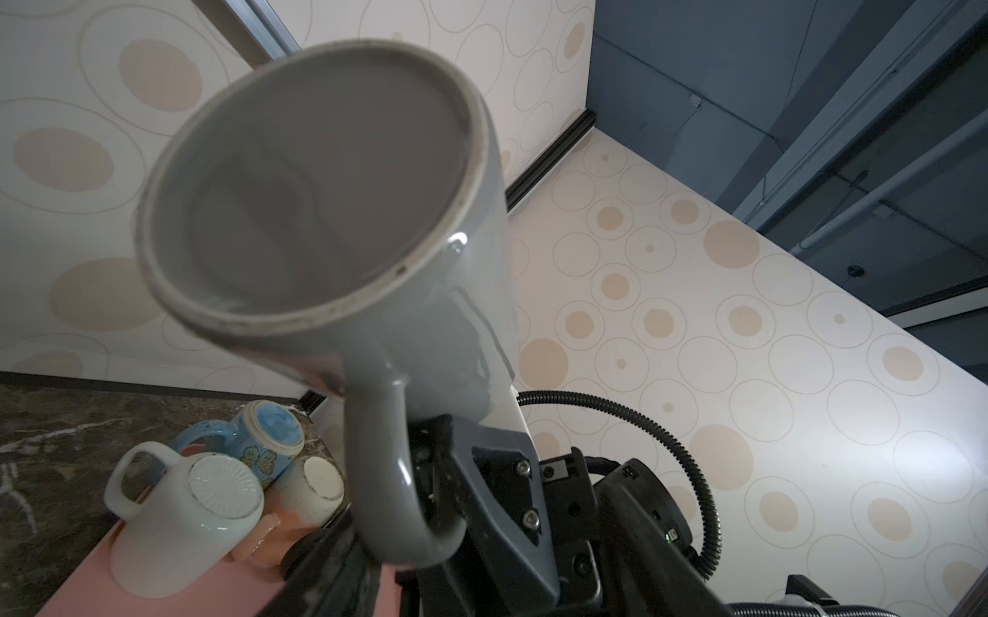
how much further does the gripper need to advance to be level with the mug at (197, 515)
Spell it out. one hundred thirty-nine millimetres
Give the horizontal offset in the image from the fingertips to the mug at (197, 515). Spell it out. two hundred fifty-nine millimetres to the left
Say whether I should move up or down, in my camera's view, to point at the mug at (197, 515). down
